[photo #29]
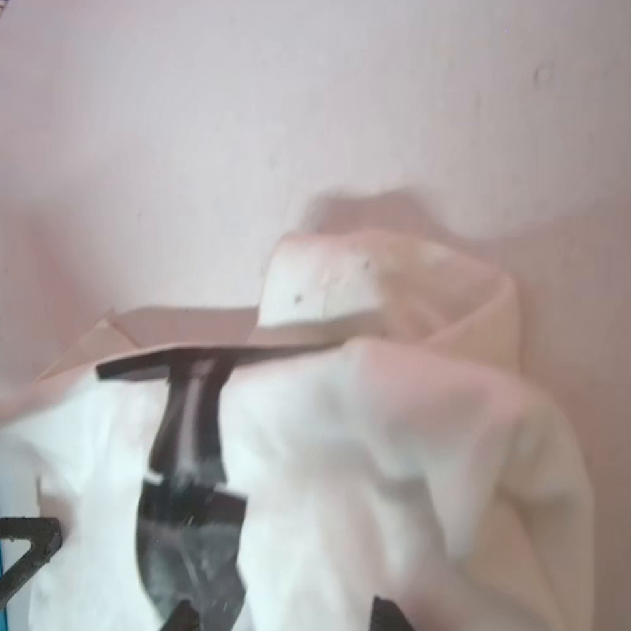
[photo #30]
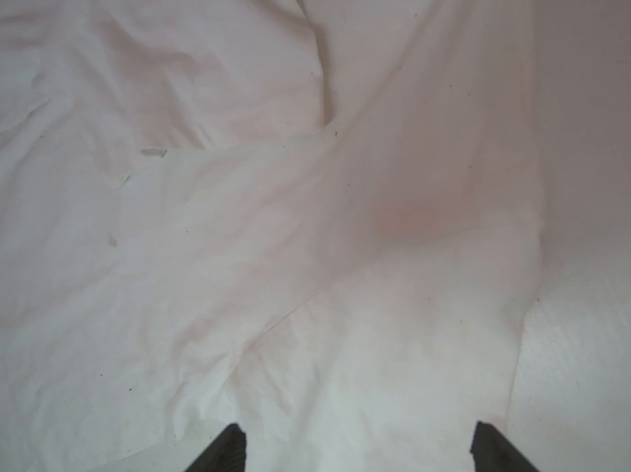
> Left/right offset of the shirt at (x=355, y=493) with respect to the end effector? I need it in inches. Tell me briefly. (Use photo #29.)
I'd say 0.7 inches right.
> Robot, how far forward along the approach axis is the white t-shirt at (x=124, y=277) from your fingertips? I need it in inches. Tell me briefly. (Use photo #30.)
5.2 inches or so.
